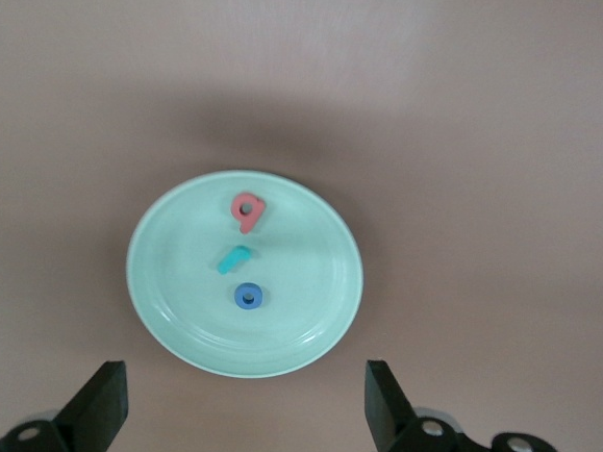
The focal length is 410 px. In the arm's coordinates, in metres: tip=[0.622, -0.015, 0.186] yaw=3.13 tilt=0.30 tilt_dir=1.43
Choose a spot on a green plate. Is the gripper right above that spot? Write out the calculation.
Green plate: at (305, 265)
Where the gripper would land: (268, 206)
Offset right in the image ~ 0.031 m
Offset up in the image ~ -0.056 m
Image right, in the arm's axes = (cos(yaw), sin(yaw)) = (cos(3.13), sin(3.13)) = (-1.000, 0.012)
Image up, in the arm's axes = (-sin(yaw), cos(yaw)) = (-0.012, -1.000)
Move = offset right * image right + offset up * image up = 0.031 * (-1.000, 0.012) + (-0.056) * (-0.012, -1.000) = (-0.030, 0.056) m
Goal = tip + move = (0.622, -0.015) + (-0.030, 0.056) = (0.592, 0.041) m
Distance to move = sqrt((-0.030)**2 + 0.056**2) = 0.064 m
Lined up (within 0.02 m)? 0.064 >= 0.02, so no
